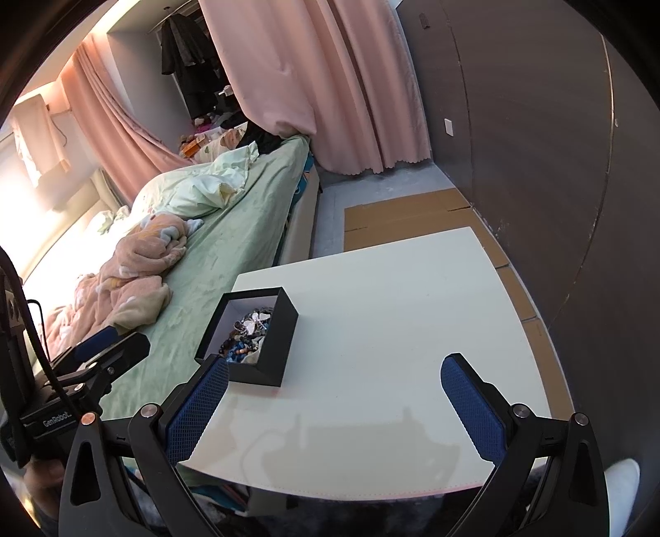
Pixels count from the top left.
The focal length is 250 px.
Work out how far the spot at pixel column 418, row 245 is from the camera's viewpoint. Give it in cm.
I'd estimate 37.7cm.
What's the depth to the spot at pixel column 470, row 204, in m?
Somewhere near 1.105m.
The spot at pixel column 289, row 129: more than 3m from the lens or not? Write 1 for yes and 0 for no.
0
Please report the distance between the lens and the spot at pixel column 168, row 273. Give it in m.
0.601m from the camera.
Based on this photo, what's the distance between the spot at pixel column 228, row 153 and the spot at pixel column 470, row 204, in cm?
The distance is about 122.3cm.
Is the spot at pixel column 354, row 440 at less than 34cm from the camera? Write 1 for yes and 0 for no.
1
